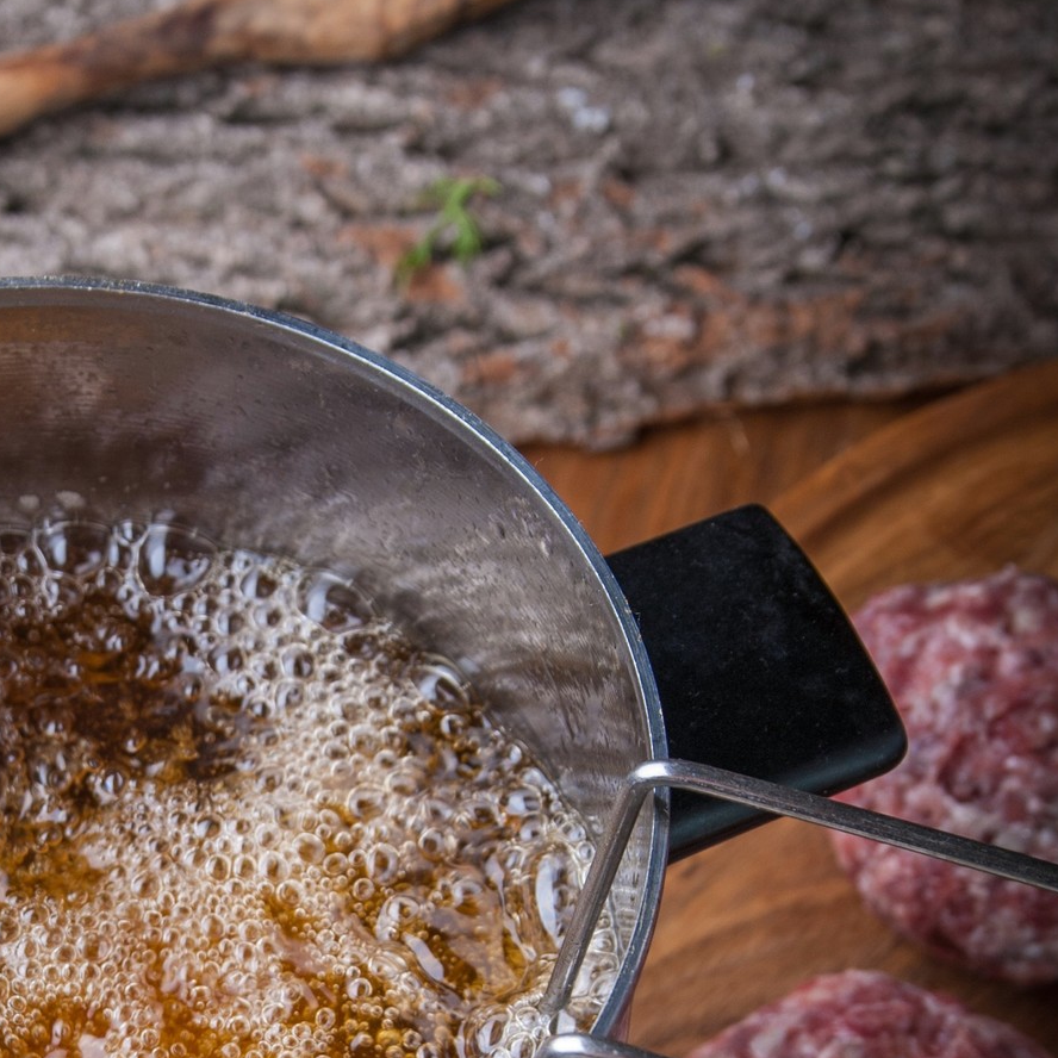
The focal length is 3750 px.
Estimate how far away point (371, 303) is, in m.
0.83
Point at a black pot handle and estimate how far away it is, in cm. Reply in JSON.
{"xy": [755, 667], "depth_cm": 58.6}
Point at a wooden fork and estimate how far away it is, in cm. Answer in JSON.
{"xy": [242, 16], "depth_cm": 85.6}
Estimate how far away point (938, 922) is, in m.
0.72
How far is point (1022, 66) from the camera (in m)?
0.85
